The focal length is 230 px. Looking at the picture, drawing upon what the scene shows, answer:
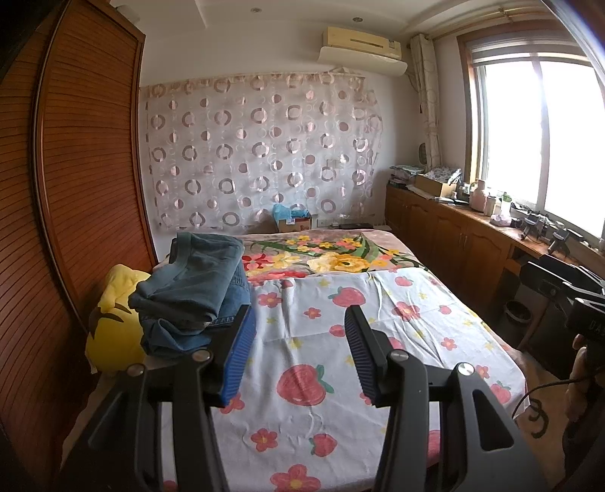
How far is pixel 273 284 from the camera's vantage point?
0.54 m

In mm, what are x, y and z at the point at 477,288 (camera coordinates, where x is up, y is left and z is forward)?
(-251, -1181, 1211)

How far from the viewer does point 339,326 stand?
413 mm

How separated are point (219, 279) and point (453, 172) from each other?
2.06 metres

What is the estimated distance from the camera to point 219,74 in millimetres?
1521

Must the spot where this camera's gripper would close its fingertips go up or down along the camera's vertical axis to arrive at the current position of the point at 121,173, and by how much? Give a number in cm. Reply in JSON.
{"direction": "up", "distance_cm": 40.5}

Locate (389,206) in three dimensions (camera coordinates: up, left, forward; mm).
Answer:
(462, -908, 2239)

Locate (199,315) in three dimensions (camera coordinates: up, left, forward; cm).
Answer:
(-9.1, 14.2, 29.5)

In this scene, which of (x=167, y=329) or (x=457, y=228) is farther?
(x=457, y=228)

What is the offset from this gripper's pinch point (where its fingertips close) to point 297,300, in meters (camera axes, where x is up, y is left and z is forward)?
(-0.071, 0.007, 0.357)

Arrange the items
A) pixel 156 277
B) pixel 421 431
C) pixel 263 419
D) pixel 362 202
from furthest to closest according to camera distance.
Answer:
pixel 362 202 > pixel 156 277 > pixel 263 419 > pixel 421 431

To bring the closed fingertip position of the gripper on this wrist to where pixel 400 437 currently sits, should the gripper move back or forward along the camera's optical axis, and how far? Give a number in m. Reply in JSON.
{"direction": "back", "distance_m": 0.090}

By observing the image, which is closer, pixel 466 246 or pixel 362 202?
pixel 466 246

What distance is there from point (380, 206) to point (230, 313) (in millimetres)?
2244

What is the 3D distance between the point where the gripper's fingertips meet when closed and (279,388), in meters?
0.23

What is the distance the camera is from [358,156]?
80.23 inches

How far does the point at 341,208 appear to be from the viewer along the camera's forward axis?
2.21 metres

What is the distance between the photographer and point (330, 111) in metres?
1.84

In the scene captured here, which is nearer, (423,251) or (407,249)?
(407,249)

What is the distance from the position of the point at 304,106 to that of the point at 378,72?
2.871 ft

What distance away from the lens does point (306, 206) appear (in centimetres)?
219.1

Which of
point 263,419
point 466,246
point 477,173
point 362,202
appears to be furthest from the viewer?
point 362,202

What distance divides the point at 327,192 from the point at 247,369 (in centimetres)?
200.7

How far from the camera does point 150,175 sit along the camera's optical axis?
1749 millimetres

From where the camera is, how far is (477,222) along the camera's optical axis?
3.877 feet

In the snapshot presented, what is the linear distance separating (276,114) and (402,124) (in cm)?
129.2

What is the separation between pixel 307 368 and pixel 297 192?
1951mm
